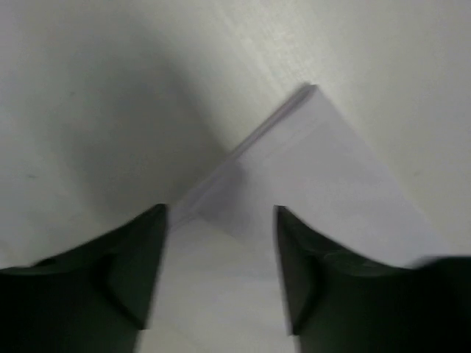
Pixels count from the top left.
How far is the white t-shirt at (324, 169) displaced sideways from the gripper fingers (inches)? 2.7 in right
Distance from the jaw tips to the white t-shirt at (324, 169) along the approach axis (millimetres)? ~50 mm
